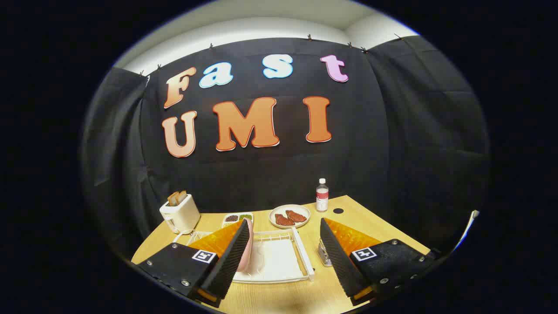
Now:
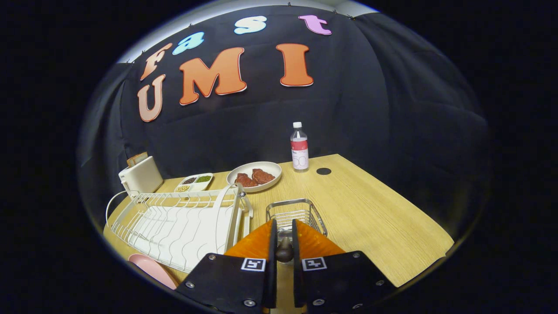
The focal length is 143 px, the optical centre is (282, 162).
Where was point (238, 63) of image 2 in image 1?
[272, 117]
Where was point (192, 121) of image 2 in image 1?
[228, 165]
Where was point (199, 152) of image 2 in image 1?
[233, 192]
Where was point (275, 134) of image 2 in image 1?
[299, 181]
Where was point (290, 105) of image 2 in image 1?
[313, 158]
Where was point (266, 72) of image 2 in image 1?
[294, 128]
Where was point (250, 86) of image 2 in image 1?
[281, 141]
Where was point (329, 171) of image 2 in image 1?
[342, 210]
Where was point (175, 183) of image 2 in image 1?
[216, 219]
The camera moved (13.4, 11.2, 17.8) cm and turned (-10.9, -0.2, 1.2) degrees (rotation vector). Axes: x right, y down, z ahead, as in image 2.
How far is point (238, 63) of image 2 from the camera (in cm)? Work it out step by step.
Same point in image 1: (272, 117)
Lens distortion: too large to triangulate
Depth ≈ 46.9 cm
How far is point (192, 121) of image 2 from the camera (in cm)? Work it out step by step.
Same point in image 1: (228, 165)
Lens distortion: too large to triangulate
Depth ≈ 55.6 cm
